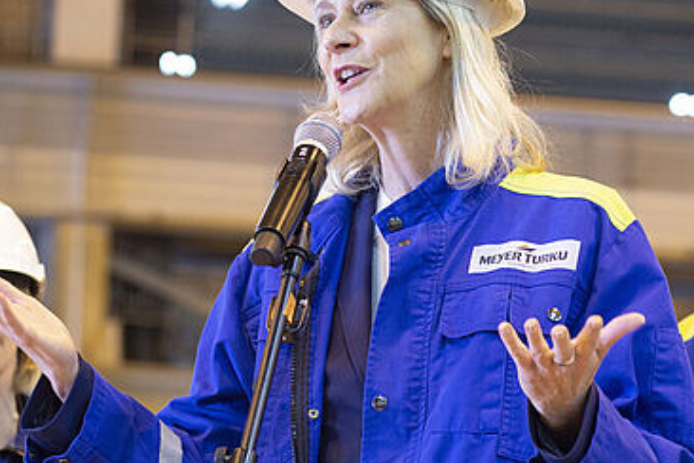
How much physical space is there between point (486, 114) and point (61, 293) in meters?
8.78

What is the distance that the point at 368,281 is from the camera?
114 inches

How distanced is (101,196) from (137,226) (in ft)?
1.08

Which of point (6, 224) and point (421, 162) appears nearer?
point (421, 162)

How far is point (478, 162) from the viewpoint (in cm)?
285

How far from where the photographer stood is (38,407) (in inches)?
108

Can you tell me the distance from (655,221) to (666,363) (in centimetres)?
933

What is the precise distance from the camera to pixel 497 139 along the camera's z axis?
289cm

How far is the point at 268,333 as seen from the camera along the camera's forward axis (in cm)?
255

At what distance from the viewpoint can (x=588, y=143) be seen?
12.0 metres

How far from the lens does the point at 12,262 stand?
4.55 metres

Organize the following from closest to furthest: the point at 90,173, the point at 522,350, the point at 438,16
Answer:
the point at 522,350 → the point at 438,16 → the point at 90,173

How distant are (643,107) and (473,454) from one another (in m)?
9.63

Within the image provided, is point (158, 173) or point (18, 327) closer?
point (18, 327)

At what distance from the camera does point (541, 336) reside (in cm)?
239

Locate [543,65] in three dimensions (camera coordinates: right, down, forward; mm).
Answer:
(1915, -1618, 18686)

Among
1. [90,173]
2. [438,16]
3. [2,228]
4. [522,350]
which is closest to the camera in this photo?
[522,350]

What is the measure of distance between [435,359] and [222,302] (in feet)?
1.56

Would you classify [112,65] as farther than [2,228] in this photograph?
Yes

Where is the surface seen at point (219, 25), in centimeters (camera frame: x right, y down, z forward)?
(-133, -214, 1995)

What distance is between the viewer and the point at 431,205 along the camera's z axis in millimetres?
2860

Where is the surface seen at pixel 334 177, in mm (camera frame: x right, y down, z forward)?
(-19, -85, 3037)

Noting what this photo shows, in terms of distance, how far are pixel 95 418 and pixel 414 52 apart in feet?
2.35
